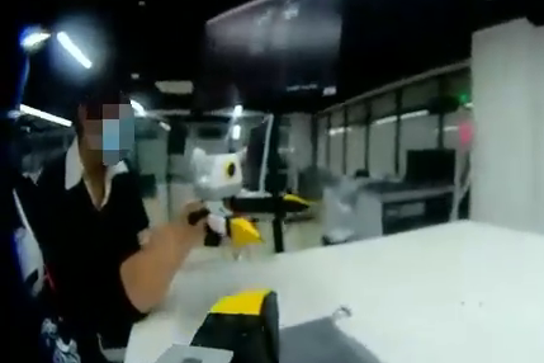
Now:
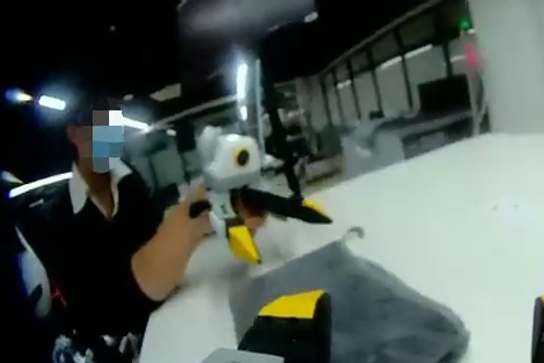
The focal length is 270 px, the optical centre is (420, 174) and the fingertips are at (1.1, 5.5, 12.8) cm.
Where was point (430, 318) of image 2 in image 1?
out of view
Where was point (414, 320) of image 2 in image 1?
out of view
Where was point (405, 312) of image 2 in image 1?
out of view
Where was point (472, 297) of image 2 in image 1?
out of view
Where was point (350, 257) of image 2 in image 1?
[337, 333]
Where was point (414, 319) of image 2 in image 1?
out of view
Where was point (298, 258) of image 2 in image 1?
[293, 326]
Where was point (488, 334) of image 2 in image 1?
out of view
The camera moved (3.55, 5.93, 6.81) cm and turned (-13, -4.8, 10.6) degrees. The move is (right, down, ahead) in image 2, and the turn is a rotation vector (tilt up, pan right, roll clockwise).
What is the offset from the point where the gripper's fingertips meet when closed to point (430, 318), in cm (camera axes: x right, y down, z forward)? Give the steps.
Same point in image 1: out of view, so can't triangulate
Estimated depth ≈ 16.3 cm
Right of the camera ≈ 0.6 cm
Down from the camera ≈ 9.7 cm
From the fingertips = (right, down, depth) − fingertips = (0.6, 9.7, 16.3) − (1.1, 5.5, 12.8) = (-0.5, 4.2, 3.5) cm
Would the fingertips close on that exact spot? no
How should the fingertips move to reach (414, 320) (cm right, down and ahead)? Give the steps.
Same point in image 1: out of view, so can't triangulate
Estimated depth ≈ 16.1 cm
Right of the camera ≈ -0.5 cm
Down from the camera ≈ 9.7 cm
From the fingertips = (right, down, depth) − fingertips = (-0.5, 9.7, 16.1) − (1.1, 5.5, 12.8) = (-1.6, 4.2, 3.3) cm
Would the fingertips close on that exact spot? no
